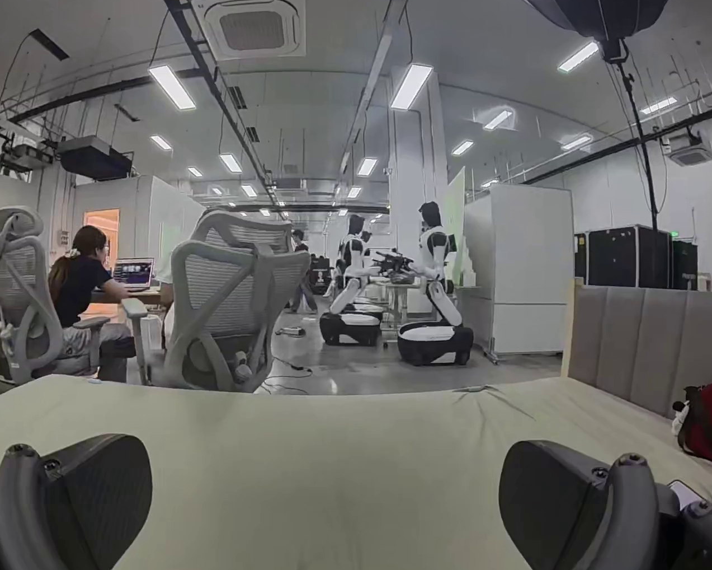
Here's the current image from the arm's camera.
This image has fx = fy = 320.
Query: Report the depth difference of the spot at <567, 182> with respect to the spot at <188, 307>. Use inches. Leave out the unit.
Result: 225.2
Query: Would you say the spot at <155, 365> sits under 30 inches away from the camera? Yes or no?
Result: no
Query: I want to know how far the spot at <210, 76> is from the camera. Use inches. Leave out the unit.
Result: 133.9
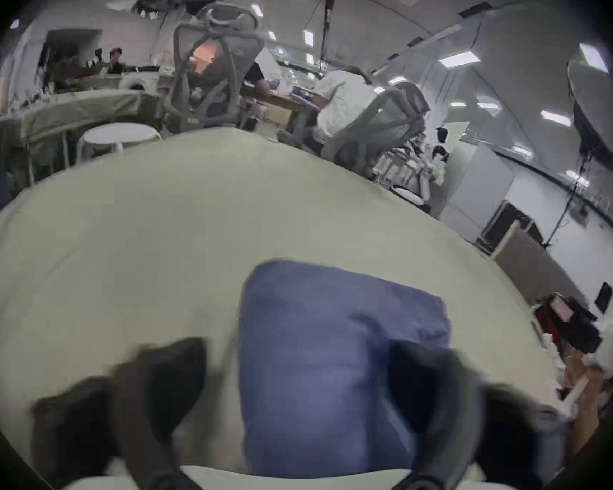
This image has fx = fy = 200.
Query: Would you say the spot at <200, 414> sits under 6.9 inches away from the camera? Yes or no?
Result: yes
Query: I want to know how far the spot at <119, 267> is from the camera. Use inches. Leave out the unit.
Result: 5.0
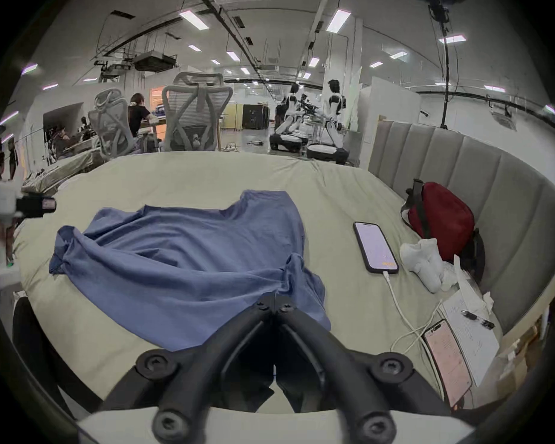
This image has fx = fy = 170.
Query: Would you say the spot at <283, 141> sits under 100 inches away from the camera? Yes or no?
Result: no
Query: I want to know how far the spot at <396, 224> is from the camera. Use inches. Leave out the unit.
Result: 16.9
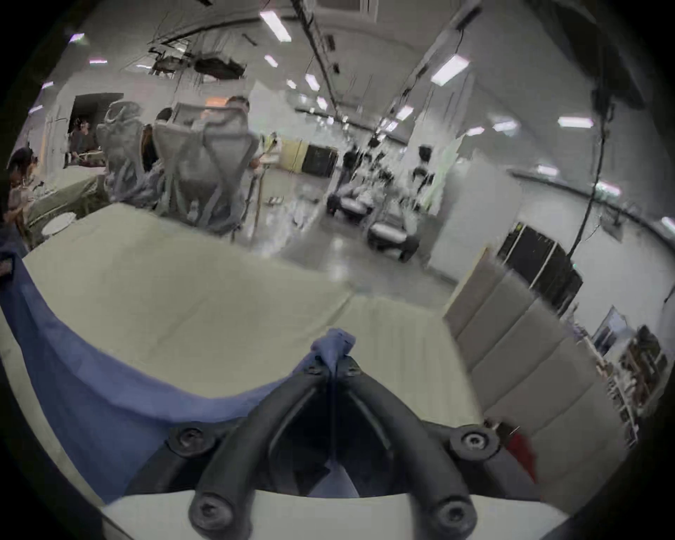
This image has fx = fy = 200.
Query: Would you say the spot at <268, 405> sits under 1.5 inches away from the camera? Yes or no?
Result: no
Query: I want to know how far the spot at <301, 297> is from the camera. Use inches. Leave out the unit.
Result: 25.2
